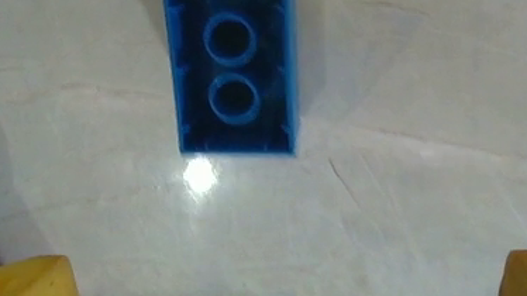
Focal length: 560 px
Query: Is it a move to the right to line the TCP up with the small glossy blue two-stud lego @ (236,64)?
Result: No
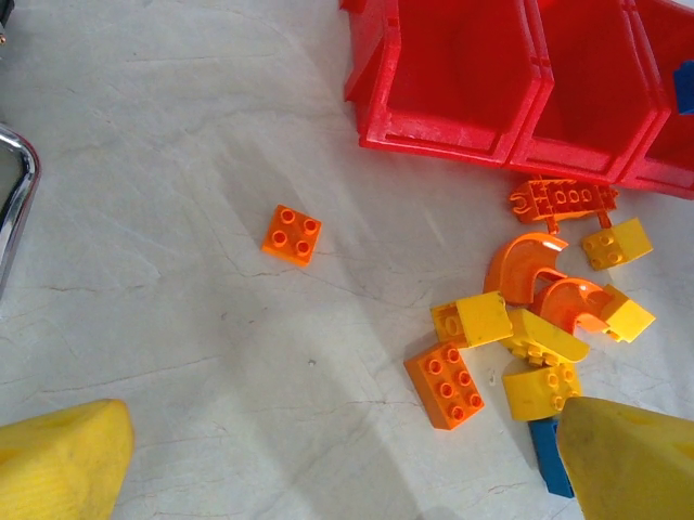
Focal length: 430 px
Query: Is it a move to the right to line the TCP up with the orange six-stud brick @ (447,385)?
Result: Yes
